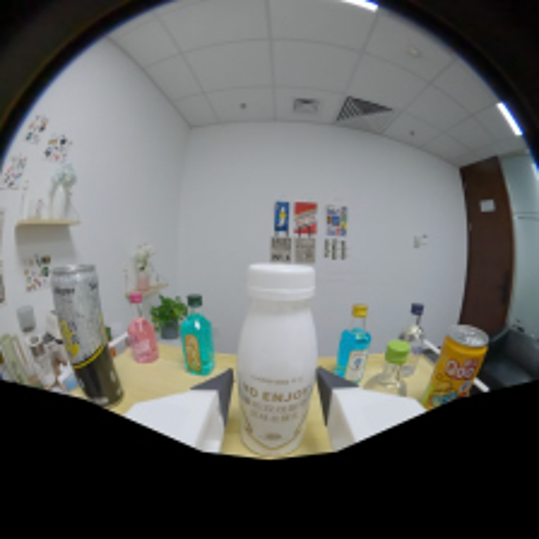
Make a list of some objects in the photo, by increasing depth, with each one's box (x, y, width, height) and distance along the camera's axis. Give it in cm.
clear bottle green cap: [385, 339, 26, 27], 11.4 cm
blue glass bottle: [334, 303, 37, 80], 21.1 cm
clear bottle dark cap: [411, 303, 13, 12], 21.1 cm
blue glass bottle: [180, 294, 34, 81], 22.4 cm
clear bottle green cap: [188, 294, 14, 14], 23.1 cm
pink glass bottle: [128, 294, 31, 69], 23.2 cm
green potted plant: [152, 294, 36, 45], 127.2 cm

